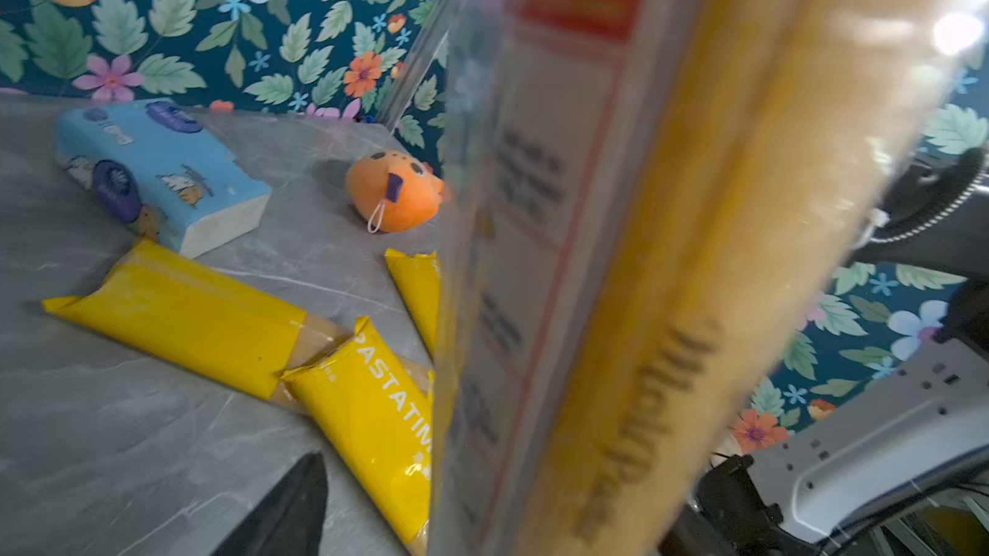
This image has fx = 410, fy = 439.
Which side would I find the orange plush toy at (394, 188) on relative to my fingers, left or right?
For alignment with the orange plush toy at (394, 188), the direction of travel is left.

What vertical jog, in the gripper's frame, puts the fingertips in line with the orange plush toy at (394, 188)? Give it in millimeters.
The up/down offset of the orange plush toy at (394, 188) from the tool axis, in gripper coordinates, is 84 millimeters down.

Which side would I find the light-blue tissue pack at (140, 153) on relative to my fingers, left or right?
For alignment with the light-blue tissue pack at (140, 153), the direction of travel is left.

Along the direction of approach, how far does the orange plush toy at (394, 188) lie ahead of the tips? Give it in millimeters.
Depth-wise, along the approach, the orange plush toy at (394, 188) lies in front of the fingers by 416 millimeters.

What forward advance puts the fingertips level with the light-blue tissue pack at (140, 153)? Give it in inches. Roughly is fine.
Ignoring sideways offset, the light-blue tissue pack at (140, 153) is ahead of the fingertips along the gripper's axis by 11 inches.

